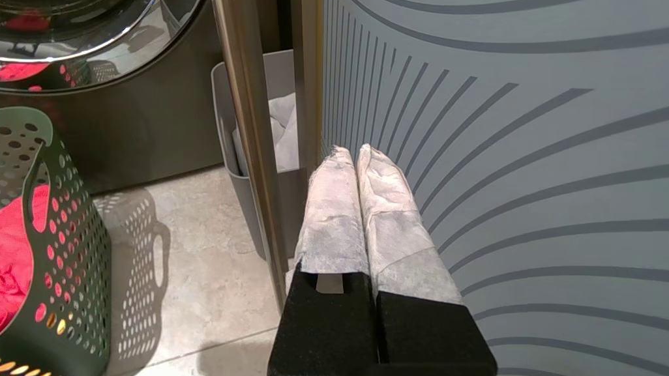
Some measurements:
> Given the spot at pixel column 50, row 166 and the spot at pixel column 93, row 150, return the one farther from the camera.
spot at pixel column 93, row 150
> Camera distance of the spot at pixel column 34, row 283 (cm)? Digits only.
47.9
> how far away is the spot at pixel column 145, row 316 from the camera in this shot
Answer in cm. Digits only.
74.4
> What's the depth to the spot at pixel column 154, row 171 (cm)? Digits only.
85.8
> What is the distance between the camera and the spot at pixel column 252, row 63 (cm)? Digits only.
25.8
